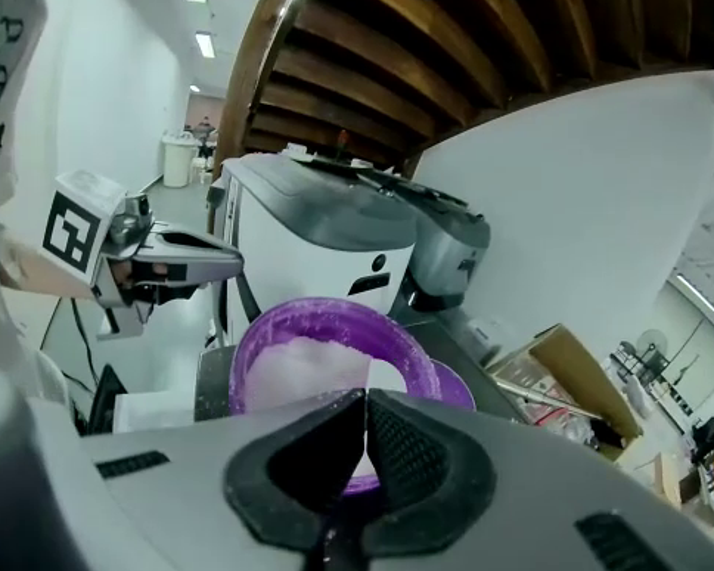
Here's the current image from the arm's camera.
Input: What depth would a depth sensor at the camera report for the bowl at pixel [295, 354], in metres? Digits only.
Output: 0.224
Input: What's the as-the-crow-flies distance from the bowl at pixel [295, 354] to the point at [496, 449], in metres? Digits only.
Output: 0.203
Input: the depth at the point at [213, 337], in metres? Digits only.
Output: 1.107
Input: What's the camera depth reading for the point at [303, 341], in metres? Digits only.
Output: 0.235
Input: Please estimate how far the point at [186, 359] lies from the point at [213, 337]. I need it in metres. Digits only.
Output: 0.210
